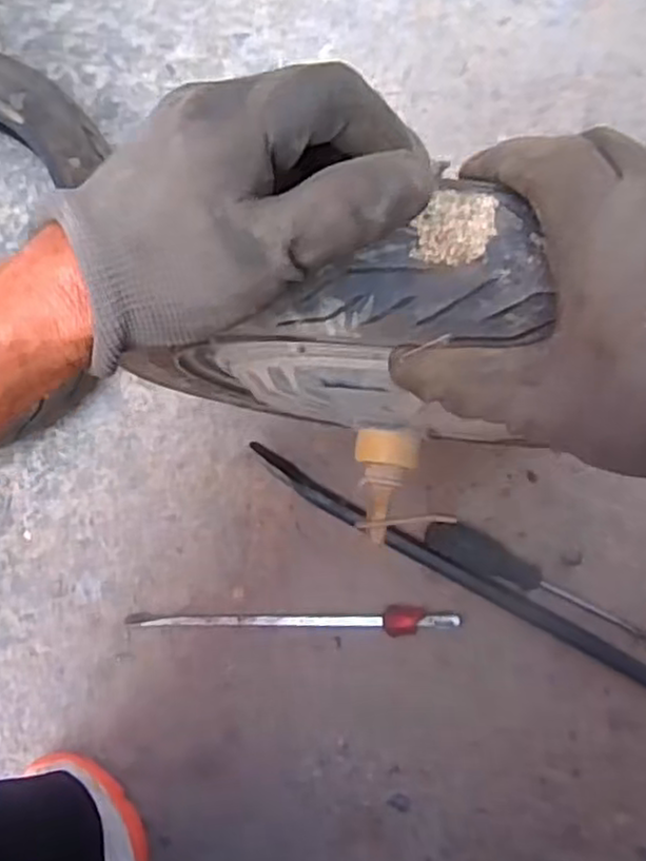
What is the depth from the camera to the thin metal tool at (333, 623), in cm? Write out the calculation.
Opposite edges: (126, 621), (463, 621)
Actual size parallel to the image plane ≈ 27.1 cm
Size in pixels = 463 − 126 = 337 px
Focal length ≈ 750 px
Depth = focal length × actual size ÷ size in pixels = 750 × 27.1 ÷ 337 = 60.3 cm
